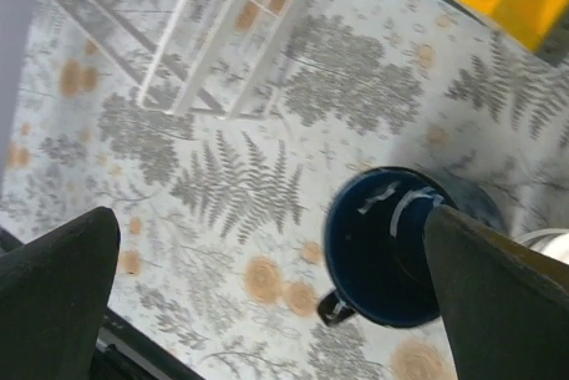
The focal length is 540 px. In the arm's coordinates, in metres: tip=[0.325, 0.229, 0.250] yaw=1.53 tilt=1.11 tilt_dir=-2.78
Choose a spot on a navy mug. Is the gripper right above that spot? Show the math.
Navy mug: at (384, 203)
Where the gripper would land: (515, 205)
Gap right in the image ≈ -0.072 m
Gap up in the image ≈ 0.002 m
Image right, in the arm's axes = (cos(yaw), sin(yaw)) = (cos(1.53), sin(1.53)) = (0.041, 0.999)
Image up, in the arm's axes = (-sin(yaw), cos(yaw)) = (-0.999, 0.041)
Move = gap right × image right + gap up × image up = -0.072 × (0.041, 0.999) + 0.002 × (-0.999, 0.041) = (-0.005, -0.072) m
New position = tip + move = (0.325, 0.229) + (-0.005, -0.072) = (0.320, 0.157) m
Length of the move = √((-0.005)² + (-0.072)²) = 0.072 m
Lined up (within 0.02 m)? 0.072 ≥ 0.02, so no
